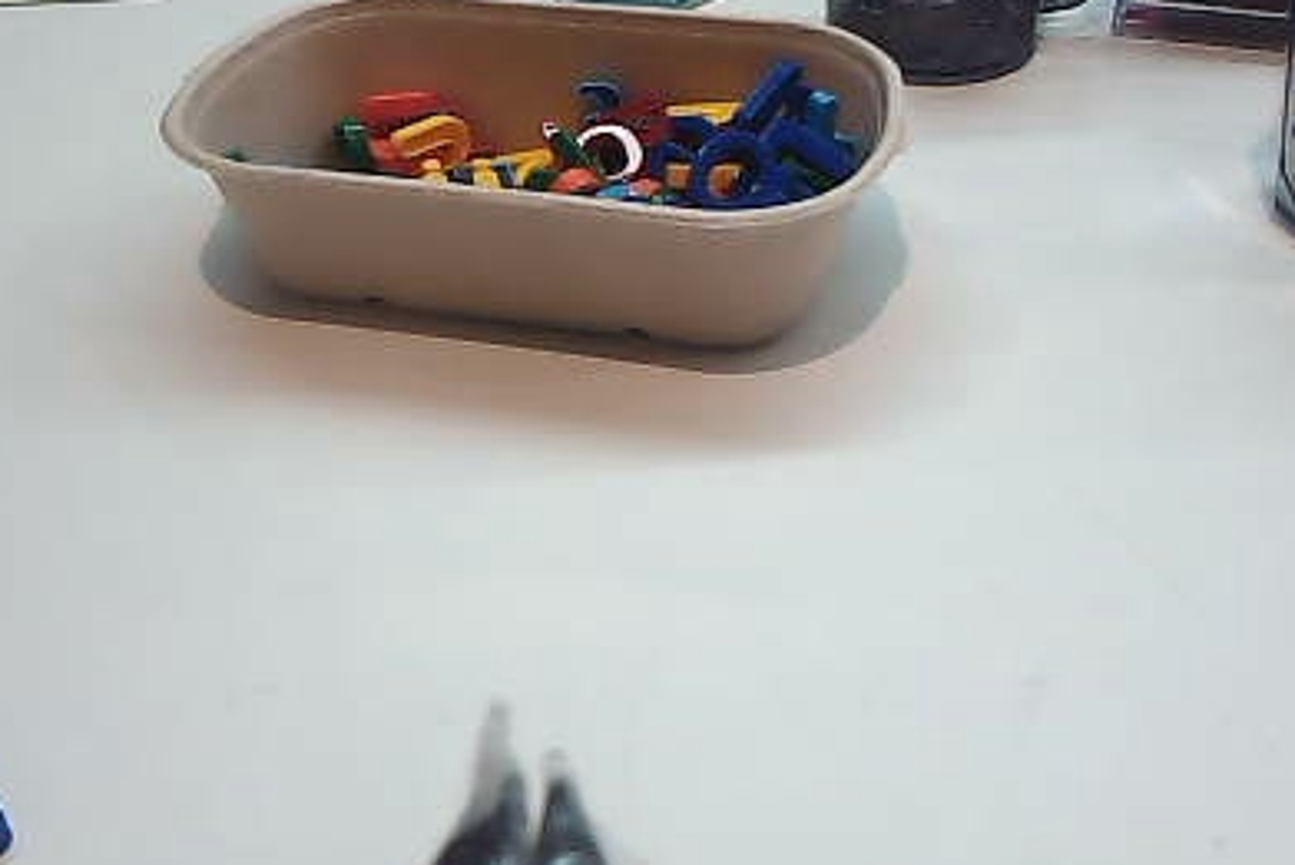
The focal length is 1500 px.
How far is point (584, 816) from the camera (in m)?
0.260
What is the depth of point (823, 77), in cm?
41.1
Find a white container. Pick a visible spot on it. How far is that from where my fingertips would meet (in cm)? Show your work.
Where the fingertips would meet: at (527, 804), depth ≈ 9.6 cm
White container: at (673, 273), depth ≈ 35.0 cm
Ahead = object depth - fingertip depth = 35.0 - 9.6 = 25.4 cm
Right of the fingertips ≈ 1.0 cm
Down from the fingertips ≈ -2.4 cm
Total distance = √(ahead² + right² + down²) = √(25.4² + 1.0² + (-2.4)²) = 25.5 cm
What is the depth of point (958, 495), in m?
0.326
